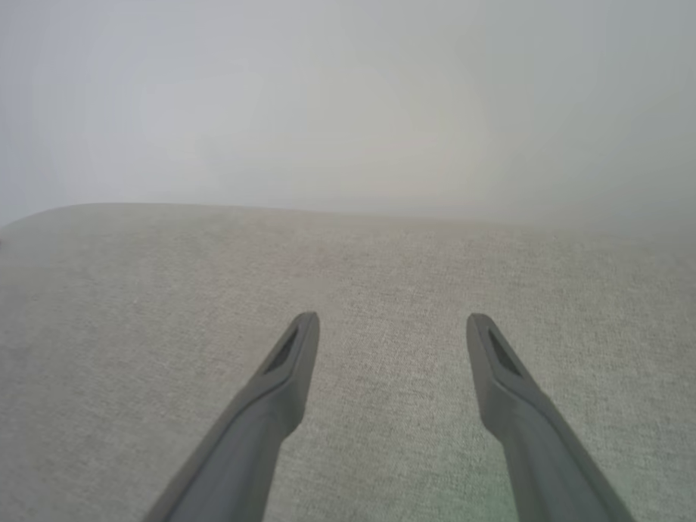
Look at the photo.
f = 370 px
Could you check which is nearer to the camera, the pale wall seen at (389, 100) or the surface at (37, 7)? The nearer one is the pale wall seen at (389, 100).
What depth does the camera see the surface at (459, 490) at? Measure in inches. Roughly 5.2 inches.
Find the distance between the pale wall seen at (389, 100) and the surface at (456, 46). Measure in inches. It's about 3.7 inches.
need distance the surface at (156, 74) to the surface at (37, 7)
Measure in inches. Best guess: 7.1 inches.
the surface at (456, 46) further from lens than the surface at (437, 141)
Answer yes or no. no
Find the distance between the surface at (156, 74) and the camera. Measure in inches. That's 20.4 inches.
